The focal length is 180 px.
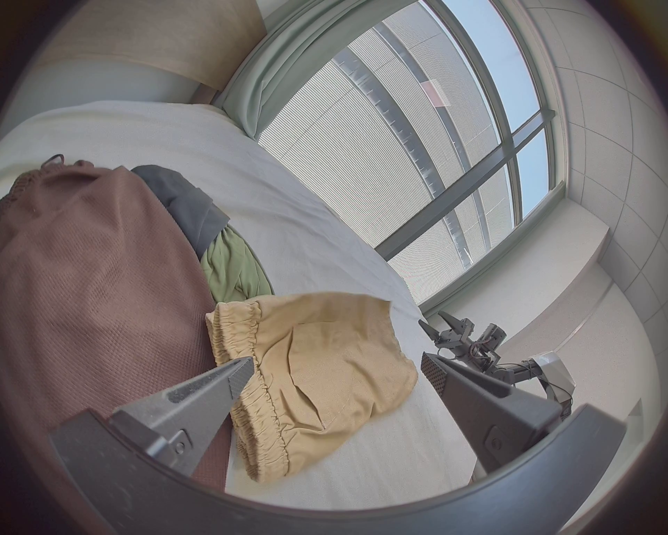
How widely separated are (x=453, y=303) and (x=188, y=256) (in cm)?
239.2

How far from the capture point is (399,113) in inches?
35.42

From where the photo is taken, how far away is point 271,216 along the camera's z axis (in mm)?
417

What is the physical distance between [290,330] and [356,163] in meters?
1.184

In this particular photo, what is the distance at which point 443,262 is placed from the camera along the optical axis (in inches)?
68.63

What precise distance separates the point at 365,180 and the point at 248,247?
3.759 ft

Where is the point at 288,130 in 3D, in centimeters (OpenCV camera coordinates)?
(-26.0, -78.6, 85.9)

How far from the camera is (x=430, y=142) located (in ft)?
3.474

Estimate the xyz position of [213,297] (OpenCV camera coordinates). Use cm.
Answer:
(-12.8, 3.2, 16.9)

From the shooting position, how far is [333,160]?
1.040 metres

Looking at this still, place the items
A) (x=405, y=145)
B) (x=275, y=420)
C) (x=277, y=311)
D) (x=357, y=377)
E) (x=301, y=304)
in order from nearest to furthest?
(x=275, y=420) → (x=277, y=311) → (x=301, y=304) → (x=357, y=377) → (x=405, y=145)

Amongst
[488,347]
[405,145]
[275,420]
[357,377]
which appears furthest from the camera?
[405,145]

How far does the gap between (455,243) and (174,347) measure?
6.745 feet

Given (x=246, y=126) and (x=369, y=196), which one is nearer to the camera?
(x=246, y=126)

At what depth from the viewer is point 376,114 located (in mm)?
881

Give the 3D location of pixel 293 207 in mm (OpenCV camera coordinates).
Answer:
(-135, -202, 573)

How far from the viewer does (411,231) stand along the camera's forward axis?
4.752 ft

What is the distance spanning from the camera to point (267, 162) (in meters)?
0.691

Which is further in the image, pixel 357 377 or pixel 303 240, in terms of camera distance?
pixel 303 240

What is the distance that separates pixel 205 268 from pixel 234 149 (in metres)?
0.539

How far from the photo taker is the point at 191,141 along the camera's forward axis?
1.018 ft

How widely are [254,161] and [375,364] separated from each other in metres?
0.734
